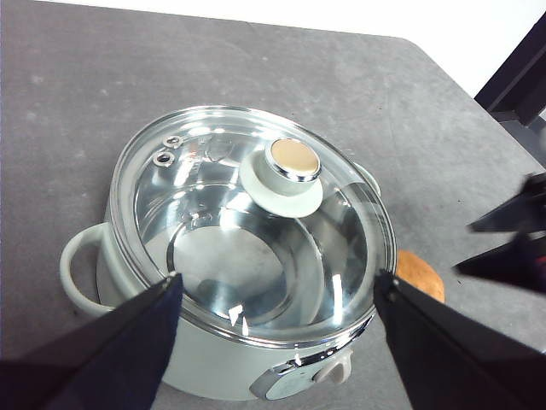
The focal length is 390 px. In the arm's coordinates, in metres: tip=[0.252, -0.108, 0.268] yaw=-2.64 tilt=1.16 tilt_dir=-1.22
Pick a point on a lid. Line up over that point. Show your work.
Lid: at (257, 231)
Going straight down, the gripper lands: below the picture
Gap right in the picture ≈ 0.049 m
Gap up in the picture ≈ 0.217 m
Picture right, in the arm's axes = (cos(yaw), sin(yaw)) = (cos(-2.64), sin(-2.64)) = (-0.877, -0.481)
Picture up, in the arm's axes = (-sin(yaw), cos(yaw)) = (0.481, -0.877)
Move = gap right × picture right + gap up × picture up = 0.049 × (-0.877, -0.481) + 0.217 × (0.481, -0.877) = (0.061, -0.214) m
Target = tip + move = (0.252, -0.108) + (0.061, -0.214) = (0.313, -0.322) m
Length of the move = √(0.061² + (-0.214)²) = 0.223 m
Lined up before the move (within 0.02 m)? 0.223 ≥ 0.02, so no
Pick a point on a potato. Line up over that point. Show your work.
Potato: at (420, 274)
Going straight down, the gripper lands: below the picture
Gap right in the picture ≈ 0.239 m
Gap up in the picture ≈ 0.182 m
Picture right, in the arm's axes = (cos(yaw), sin(yaw)) = (cos(-2.64), sin(-2.64)) = (-0.877, -0.481)
Picture up, in the arm's axes = (-sin(yaw), cos(yaw)) = (0.481, -0.877)
Move = gap right × picture right + gap up × picture up = 0.239 × (-0.877, -0.481) + 0.182 × (0.481, -0.877) = (-0.122, -0.275) m
Target = tip + move = (0.252, -0.108) + (-0.122, -0.275) = (0.130, -0.383) m
Length of the move = √((-0.122)² + (-0.275)²) = 0.301 m
Lined up before the move (within 0.02 m)? 0.301 ≥ 0.02, so no
